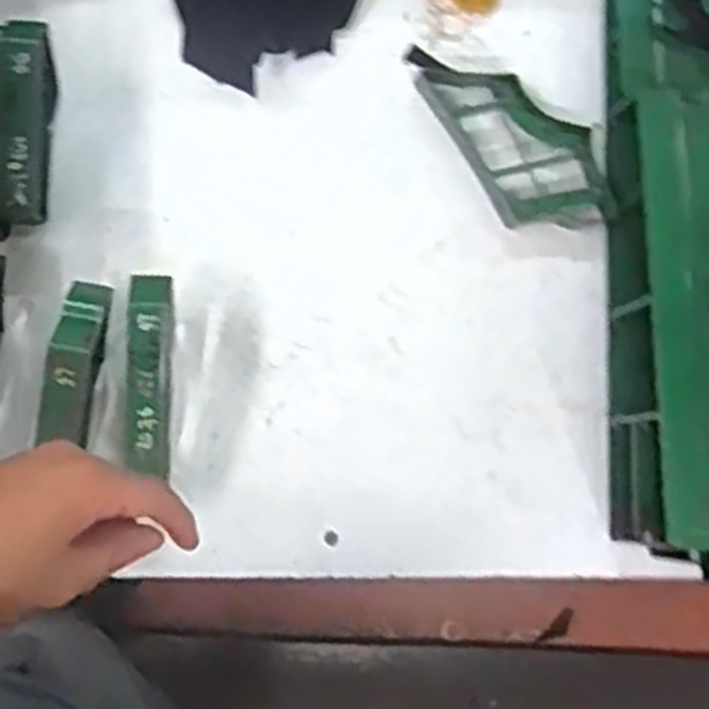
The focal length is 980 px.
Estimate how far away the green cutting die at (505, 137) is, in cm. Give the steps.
Opposite edges: (410, 49), (600, 222)
Real size ≈ 21.7 cm
Apparent size = √((600 - 410)² + (222 - 49)²) = 257 px
Distance from the camera = focal length · real size / apparent size = 980 · 21.7 / 257 = 82.7 cm
